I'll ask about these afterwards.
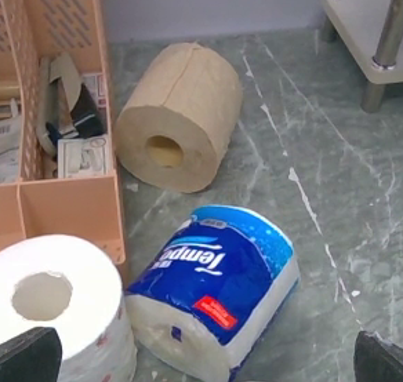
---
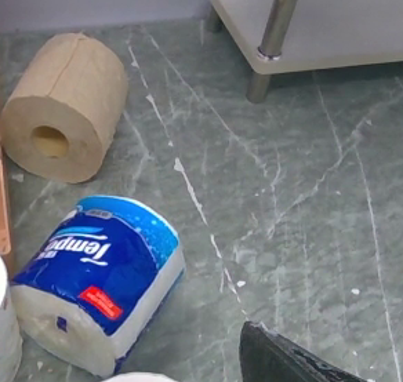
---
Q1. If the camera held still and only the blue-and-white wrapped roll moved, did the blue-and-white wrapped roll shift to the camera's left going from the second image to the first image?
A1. no

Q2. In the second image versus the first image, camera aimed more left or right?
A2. right

